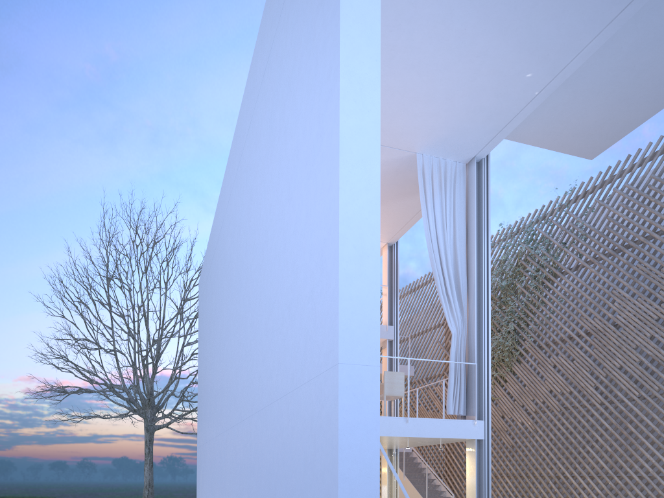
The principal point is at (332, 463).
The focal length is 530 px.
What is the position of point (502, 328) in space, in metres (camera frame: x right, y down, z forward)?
(2.18, -1.72, 6.80)

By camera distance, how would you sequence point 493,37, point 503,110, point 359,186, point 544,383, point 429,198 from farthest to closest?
point 544,383
point 429,198
point 503,110
point 493,37
point 359,186

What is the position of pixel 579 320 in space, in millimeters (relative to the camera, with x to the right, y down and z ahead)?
(2705, -1562, 5833)

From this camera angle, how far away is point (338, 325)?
2277mm

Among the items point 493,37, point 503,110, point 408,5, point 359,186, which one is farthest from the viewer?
point 503,110

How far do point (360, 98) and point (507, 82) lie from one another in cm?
221

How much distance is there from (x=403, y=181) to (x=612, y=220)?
88.0 inches

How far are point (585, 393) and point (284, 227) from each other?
13.1ft

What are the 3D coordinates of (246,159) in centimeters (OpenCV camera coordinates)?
(-74, -264, 463)

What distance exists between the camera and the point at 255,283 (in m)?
4.14

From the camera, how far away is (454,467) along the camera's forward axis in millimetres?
7758

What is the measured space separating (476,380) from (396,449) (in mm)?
1980

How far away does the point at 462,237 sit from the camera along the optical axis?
15.7ft

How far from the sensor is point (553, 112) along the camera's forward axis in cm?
447

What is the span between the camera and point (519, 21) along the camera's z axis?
332cm

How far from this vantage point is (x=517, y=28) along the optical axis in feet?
11.1

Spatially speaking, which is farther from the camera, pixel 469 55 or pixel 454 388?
pixel 454 388

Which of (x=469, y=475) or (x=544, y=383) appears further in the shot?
(x=544, y=383)

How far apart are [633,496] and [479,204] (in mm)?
3145

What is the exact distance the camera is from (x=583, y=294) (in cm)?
578

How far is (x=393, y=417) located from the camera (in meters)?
4.42

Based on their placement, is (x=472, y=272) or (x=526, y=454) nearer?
(x=472, y=272)

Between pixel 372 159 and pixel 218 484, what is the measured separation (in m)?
4.54
